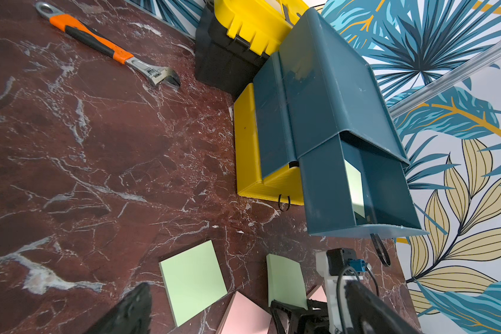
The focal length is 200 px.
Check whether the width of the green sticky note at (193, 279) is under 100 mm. yes
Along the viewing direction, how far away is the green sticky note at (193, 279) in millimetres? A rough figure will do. 279
